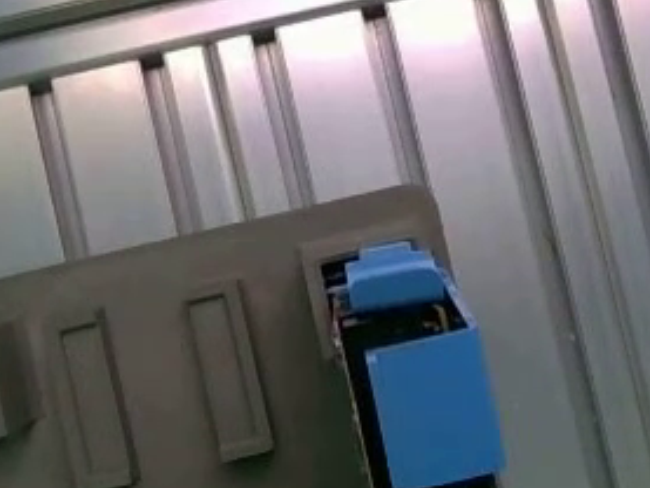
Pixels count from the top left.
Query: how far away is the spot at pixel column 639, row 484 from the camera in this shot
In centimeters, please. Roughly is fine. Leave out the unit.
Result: 32
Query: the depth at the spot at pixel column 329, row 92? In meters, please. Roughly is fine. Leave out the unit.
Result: 0.33
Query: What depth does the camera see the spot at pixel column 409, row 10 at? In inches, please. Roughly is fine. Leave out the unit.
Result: 13
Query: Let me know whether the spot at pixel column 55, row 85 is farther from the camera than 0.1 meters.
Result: yes
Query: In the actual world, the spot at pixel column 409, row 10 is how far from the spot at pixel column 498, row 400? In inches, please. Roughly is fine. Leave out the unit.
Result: 6
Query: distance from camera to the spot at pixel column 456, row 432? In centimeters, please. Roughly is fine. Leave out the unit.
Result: 17
